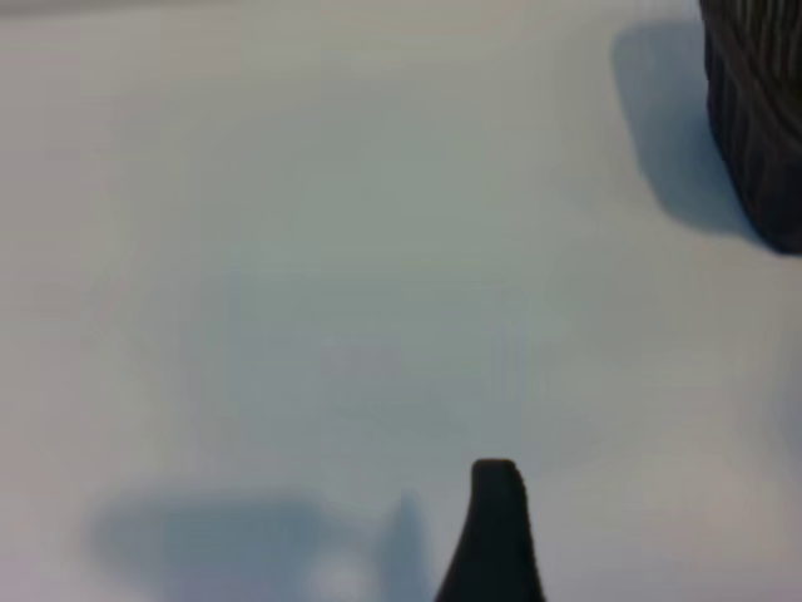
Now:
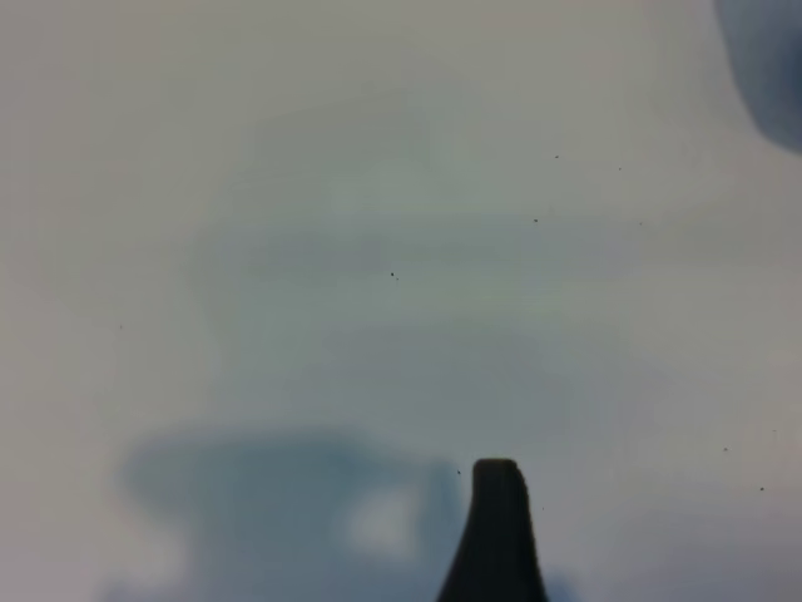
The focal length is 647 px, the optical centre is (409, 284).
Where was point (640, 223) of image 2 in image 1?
[551, 295]
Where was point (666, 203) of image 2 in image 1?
[573, 275]
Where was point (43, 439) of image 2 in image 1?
out of view
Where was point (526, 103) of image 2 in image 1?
[445, 180]
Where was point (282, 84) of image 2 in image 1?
[212, 166]
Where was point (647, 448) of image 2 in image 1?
[559, 515]
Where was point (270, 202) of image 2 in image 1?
[201, 286]
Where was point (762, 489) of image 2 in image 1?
[662, 548]
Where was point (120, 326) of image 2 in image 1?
[55, 421]
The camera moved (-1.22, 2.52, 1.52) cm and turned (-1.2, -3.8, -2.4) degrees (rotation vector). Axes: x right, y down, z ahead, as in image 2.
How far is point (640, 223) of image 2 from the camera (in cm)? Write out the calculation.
Same point in image 1: (551, 295)
Lens distortion: small
With the camera's turn undone = (551, 295) rotated by (1.2, 3.8, 2.4) degrees = (596, 288)
Shift in y = 288 - 223 = 65 px
Pixels from centre = 288 - 284 = 4 px
Depth = (focal length × move down - pixels from centre × move ahead) / shift = (647 × 2.52 - 4 × 1.52) / 65 = (1630.44 - 6.08) / 65 = 1624.36 / 65 = 25.0 cm
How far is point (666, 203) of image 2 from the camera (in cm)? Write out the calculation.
Same point in image 1: (573, 275)
Lens distortion: small
With the camera's turn undone = (573, 275) rotated by (1.2, 3.8, 2.4) degrees = (620, 269)
Shift in y = 269 - 203 = 66 px
Pixels from centre = 269 - 284 = -15 px
Depth = (focal length × move down - pixels from centre × move ahead) / shift = (647 × 2.52 - (-15) × 1.52) / 66 = (1630.44 - (-22.8)) / 66 = 1653.24 / 66 = 25.0 cm
